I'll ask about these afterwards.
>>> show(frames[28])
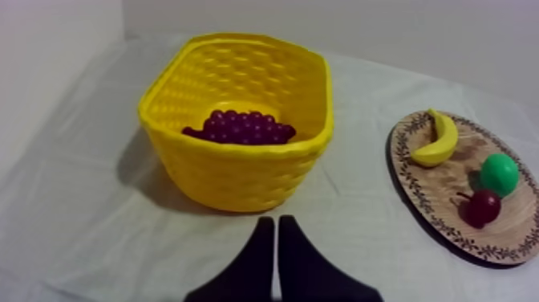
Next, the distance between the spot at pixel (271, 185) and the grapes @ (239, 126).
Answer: 10.9 cm
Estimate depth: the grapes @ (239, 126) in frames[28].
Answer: 37.4 cm
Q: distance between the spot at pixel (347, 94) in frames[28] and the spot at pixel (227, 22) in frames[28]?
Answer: 32.6 cm
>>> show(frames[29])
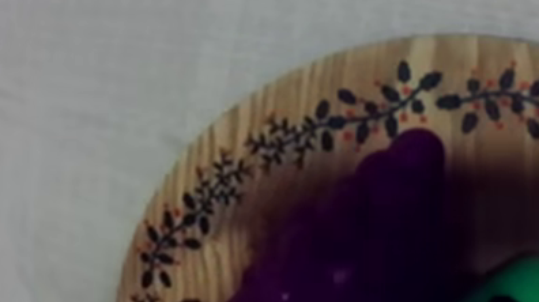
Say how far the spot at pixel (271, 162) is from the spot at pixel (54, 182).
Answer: 14.9 cm
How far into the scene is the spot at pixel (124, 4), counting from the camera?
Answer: 26.8 cm
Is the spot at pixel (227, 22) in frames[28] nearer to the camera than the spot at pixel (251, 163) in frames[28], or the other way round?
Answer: The spot at pixel (251, 163) in frames[28]
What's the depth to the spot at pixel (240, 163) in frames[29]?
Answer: 22.4 cm
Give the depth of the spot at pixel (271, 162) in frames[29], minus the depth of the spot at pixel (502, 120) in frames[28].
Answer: -31.0 cm
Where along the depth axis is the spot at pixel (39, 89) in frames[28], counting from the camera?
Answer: 40.2 cm
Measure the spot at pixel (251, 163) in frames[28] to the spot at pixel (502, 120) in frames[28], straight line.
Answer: 58.9 cm
